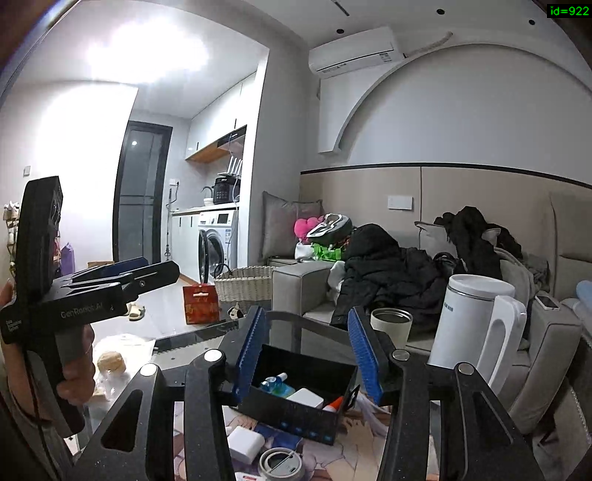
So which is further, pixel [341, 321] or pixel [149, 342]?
pixel [341, 321]

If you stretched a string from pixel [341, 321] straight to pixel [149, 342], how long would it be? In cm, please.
65.2

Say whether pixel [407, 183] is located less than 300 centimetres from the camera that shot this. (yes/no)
Yes

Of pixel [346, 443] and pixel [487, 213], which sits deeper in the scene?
pixel [487, 213]

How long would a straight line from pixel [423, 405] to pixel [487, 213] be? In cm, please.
146.4

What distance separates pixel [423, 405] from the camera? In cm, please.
4.7

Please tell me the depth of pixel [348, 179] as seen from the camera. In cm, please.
163.4

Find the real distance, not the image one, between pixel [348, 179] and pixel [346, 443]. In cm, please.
165.4

